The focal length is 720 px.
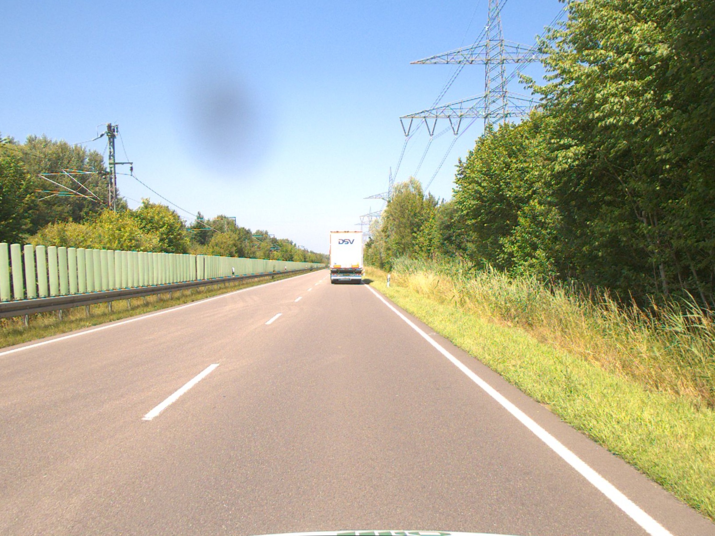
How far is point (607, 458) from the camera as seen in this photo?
5.84 meters

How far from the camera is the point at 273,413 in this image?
748cm

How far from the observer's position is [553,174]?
1878 centimetres

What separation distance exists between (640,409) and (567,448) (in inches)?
61.2

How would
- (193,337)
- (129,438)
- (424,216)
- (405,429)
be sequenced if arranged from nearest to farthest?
1. (129,438)
2. (405,429)
3. (193,337)
4. (424,216)

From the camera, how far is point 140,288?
24562 millimetres

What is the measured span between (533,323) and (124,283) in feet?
46.0

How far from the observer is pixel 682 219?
13.5m

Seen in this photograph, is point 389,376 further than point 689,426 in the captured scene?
Yes

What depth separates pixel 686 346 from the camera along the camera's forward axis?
29.4 feet

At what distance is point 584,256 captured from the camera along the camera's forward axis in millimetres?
20606

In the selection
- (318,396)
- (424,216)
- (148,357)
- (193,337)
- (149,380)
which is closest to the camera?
(318,396)

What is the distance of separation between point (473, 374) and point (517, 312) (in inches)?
333

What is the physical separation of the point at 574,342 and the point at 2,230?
53.0 ft

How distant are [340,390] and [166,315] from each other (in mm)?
14297

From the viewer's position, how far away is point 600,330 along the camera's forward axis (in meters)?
12.2

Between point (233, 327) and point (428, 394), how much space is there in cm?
976

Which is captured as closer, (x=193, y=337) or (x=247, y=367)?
(x=247, y=367)

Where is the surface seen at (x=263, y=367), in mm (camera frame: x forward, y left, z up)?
(10834, 1407, -1422)

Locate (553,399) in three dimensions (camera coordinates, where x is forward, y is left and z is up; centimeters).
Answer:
(824, -224, -143)

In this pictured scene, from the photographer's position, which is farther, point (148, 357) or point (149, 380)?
point (148, 357)

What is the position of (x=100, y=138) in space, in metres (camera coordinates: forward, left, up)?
(52.06, 18.56, 8.94)

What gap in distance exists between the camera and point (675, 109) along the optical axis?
1274 cm
